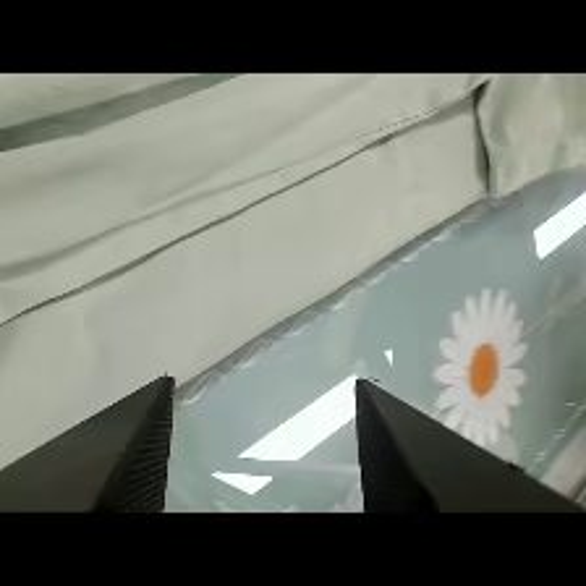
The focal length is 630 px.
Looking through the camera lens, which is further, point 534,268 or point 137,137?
point 534,268

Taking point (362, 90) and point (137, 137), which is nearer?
point (137, 137)

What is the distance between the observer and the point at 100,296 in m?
0.267

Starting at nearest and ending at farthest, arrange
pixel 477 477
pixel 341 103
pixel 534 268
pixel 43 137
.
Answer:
pixel 477 477, pixel 43 137, pixel 341 103, pixel 534 268

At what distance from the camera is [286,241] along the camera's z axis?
1.083ft

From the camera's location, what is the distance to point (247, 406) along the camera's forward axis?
1.052 ft

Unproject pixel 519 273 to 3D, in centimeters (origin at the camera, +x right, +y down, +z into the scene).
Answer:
(18.8, -2.3, 47.9)

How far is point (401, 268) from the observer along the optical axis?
391 mm

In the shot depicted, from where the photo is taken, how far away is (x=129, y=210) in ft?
0.893

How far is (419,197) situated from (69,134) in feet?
0.741

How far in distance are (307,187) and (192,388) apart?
0.123 m

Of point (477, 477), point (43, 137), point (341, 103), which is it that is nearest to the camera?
point (477, 477)

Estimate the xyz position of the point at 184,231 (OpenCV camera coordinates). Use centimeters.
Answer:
(-4.1, -3.3, 29.0)

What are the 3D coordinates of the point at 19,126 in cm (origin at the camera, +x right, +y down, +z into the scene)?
(-9.7, -6.8, 24.1)

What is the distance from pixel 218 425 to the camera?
12.20 inches

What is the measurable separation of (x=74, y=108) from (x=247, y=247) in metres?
0.104

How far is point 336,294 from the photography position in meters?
0.357

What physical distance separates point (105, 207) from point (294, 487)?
18.2 centimetres

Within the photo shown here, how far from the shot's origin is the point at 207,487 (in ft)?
1.011

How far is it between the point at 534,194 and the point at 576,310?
0.121 meters

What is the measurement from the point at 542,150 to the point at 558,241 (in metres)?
0.079

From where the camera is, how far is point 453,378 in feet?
1.423

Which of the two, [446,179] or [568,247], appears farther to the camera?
[568,247]
